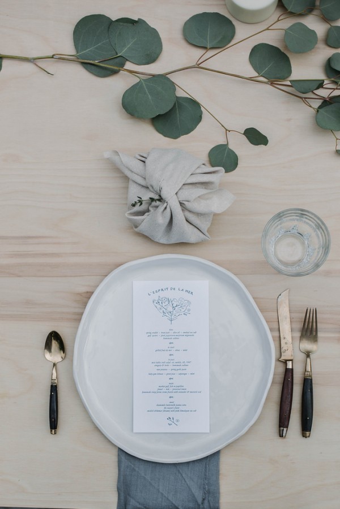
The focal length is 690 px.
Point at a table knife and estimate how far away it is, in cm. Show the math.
Position in the image: (287, 359)
Edge pixels: (285, 290), (285, 435)
Apparent size = 435 − 290 = 145 px
True size ≈ 19.5 cm
Depth = focal length × true size / apparent size = 690 × 19.5 / 145 = 92.8 cm
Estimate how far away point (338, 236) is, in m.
0.943
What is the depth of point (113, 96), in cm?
96.3
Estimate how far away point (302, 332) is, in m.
0.932
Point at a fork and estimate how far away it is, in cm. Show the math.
Position in the image: (307, 378)
Edge pixels: (305, 438), (310, 309)
Apparent size = √((310 − 305)² + (438 − 309)²) = 129 px
True size ≈ 17.5 cm
Depth = focal length × true size / apparent size = 690 × 17.5 / 129 = 93.6 cm
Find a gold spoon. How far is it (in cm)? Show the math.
Position in the image: (54, 357)
Edge pixels: (54, 330), (54, 434)
Apparent size = 434 − 330 = 104 px
True size ≈ 14.2 cm
Depth = focal length × true size / apparent size = 690 × 14.2 / 104 = 94.2 cm
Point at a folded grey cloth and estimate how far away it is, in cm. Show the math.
Position in the image: (173, 192)
Edge pixels: (104, 155), (212, 218)
Apparent size = √((212 − 104)² + (218 − 155)²) = 125 px
True size ≈ 16.6 cm
Depth = focal length × true size / apparent size = 690 × 16.6 / 125 = 91.6 cm
